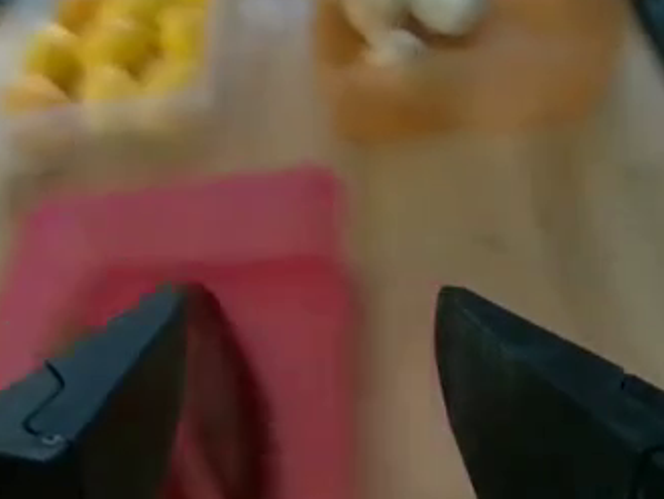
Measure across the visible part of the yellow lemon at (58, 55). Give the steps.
Real size: about 4.3 cm
Edge pixels: (30, 42), (77, 64)
Size in the image = sqrt((77 - 30)^2 + (64 - 42)^2) = 52 px
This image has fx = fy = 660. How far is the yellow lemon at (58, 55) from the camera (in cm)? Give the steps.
Distance = focal length * real size / size in the image = 660 * 4.3 / 52 = 54.6 cm
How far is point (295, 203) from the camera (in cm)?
36.4
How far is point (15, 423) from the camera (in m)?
0.063
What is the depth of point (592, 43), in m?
0.368
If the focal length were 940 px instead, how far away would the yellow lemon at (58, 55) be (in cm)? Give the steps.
Distance = focal length * real size / size in the image = 940 * 4.3 / 52 = 77.7 cm
